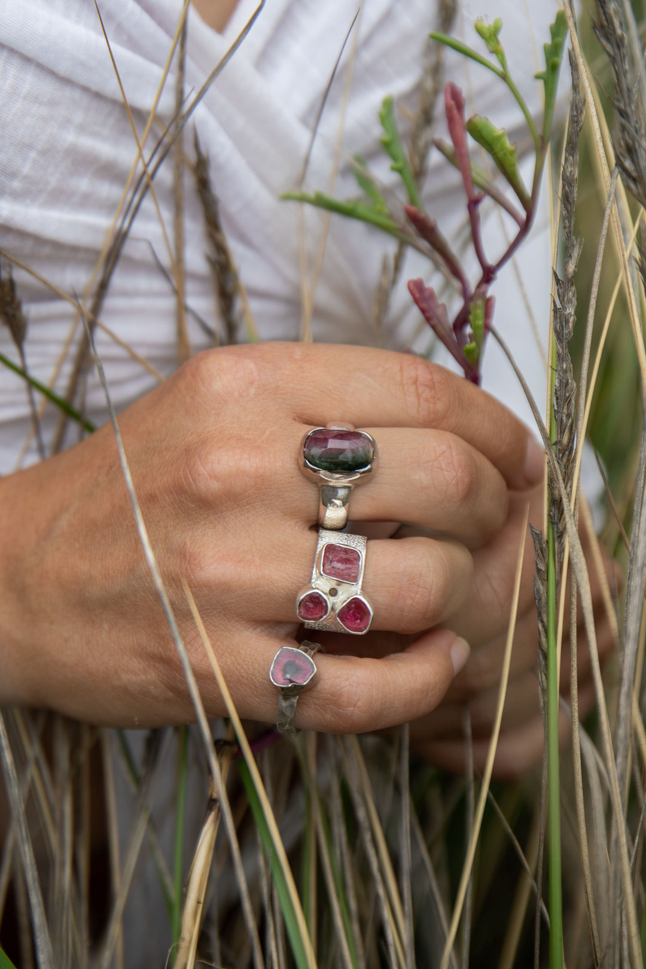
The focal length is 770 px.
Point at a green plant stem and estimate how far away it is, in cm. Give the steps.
Position in the image: (180, 834)
Opposite edges: (174, 941), (184, 726)
Size in pixels = sqrt((184 - 174)**2 + (941 - 726)**2) = 215 px
Real size ~ 5.3 cm
Distance from the camera = focal length * real size / size in pixels = 770 * 5.3 / 215 = 19.0 cm
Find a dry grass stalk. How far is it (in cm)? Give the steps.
Position in the image: (566, 311)
Opposite edges: (558, 563), (573, 59)
Size in pixels = sqrt((573 - 558)**2 + (563 - 59)**2) = 504 px
Real size ~ 9.0 cm
Distance from the camera = focal length * real size / size in pixels = 770 * 9.0 / 504 = 13.8 cm
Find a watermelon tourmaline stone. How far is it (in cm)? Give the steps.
Position in the image: (338, 450)
Opposite edges: (303, 448), (374, 451)
Size in pixels = sqrt((374 - 303)**2 + (451 - 448)**2) = 71 px
Real size ~ 1.5 cm
Distance from the camera = focal length * real size / size in pixels = 770 * 1.5 / 71 = 16.3 cm
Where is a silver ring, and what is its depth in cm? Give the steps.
Position in the image: (337, 468)
Opposite edges: (331, 529), (342, 424)
Size in pixels = sqrt((342 - 331)**2 + (529 - 424)**2) = 106 px
Real size ~ 2.2 cm
Distance from the camera = focal length * real size / size in pixels = 770 * 2.2 / 106 = 16.0 cm
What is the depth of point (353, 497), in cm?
16.7
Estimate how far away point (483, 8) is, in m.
0.22
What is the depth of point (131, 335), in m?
0.23
